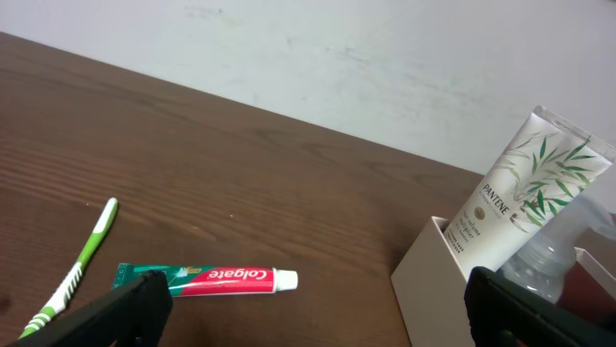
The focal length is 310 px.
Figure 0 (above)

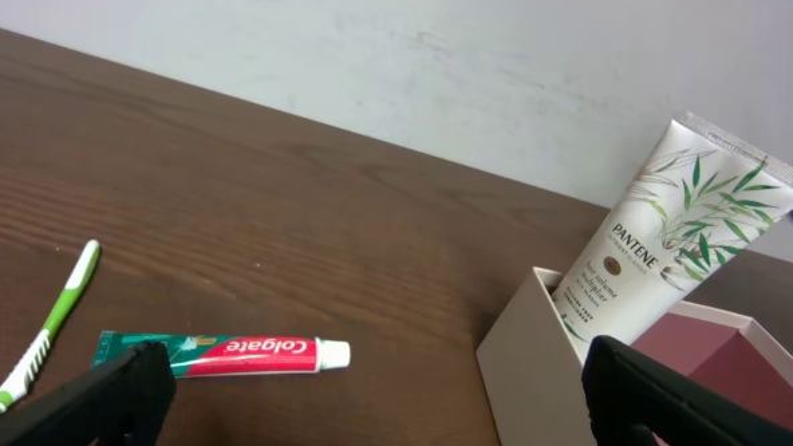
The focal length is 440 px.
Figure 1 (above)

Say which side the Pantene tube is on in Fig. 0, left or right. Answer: Right
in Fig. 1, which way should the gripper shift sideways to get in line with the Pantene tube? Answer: Right
